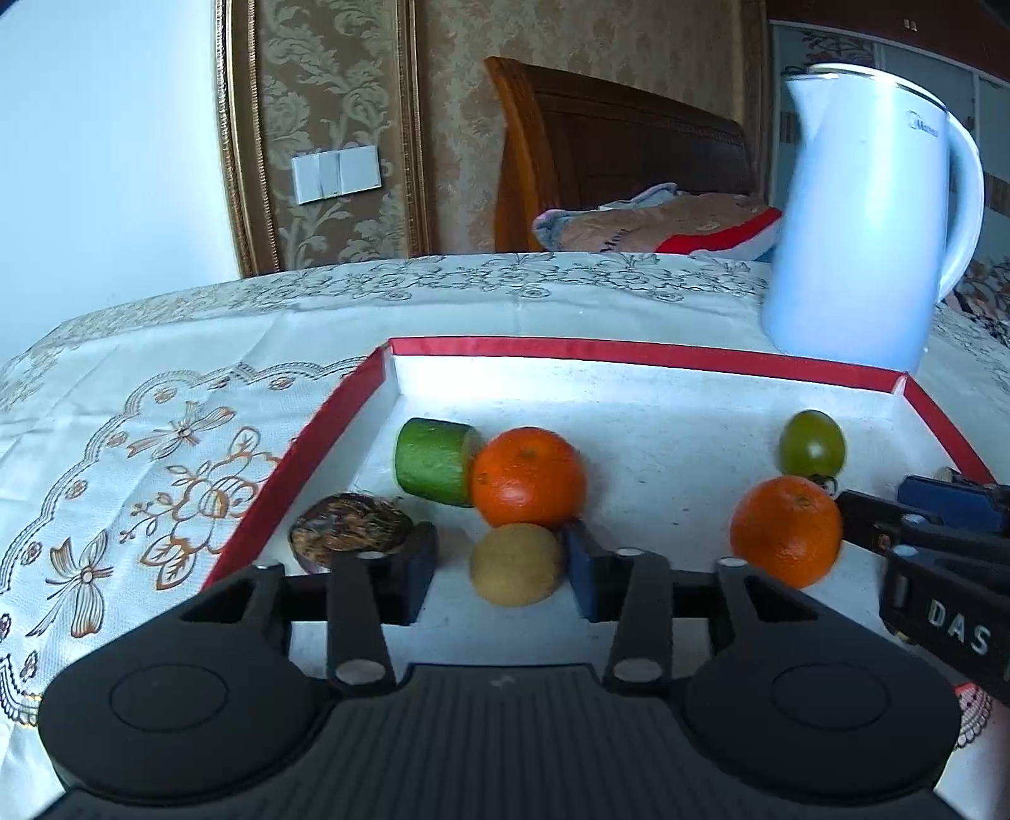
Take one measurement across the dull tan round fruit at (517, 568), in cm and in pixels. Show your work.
Real size ≈ 2.7 cm
Edge pixels: (517, 523), (517, 606)
Size in the image = 606 - 523 = 83 px
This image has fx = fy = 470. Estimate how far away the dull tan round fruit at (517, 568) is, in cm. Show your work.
Depth = focal length × real size / size in the image = 470 × 2.7 / 83 = 15.3 cm
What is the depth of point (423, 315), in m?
0.364
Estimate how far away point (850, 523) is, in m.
0.134
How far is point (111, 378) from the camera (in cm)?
31.0
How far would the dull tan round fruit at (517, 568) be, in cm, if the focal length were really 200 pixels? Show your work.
Depth = focal length × real size / size in the image = 200 × 2.7 / 83 = 6.5 cm
